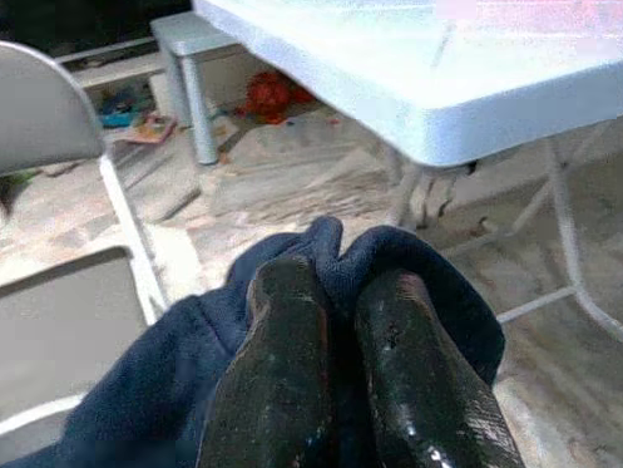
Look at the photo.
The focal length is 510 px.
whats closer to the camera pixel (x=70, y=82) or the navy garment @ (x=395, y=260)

The navy garment @ (x=395, y=260).

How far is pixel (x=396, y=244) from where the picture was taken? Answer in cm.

9.4 cm.

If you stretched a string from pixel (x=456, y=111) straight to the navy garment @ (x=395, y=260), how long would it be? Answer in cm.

27.5 cm.

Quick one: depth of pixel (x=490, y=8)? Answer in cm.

54.1 cm.

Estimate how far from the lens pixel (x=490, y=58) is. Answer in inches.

16.1 in.

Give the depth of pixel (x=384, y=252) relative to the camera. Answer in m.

0.092 m.

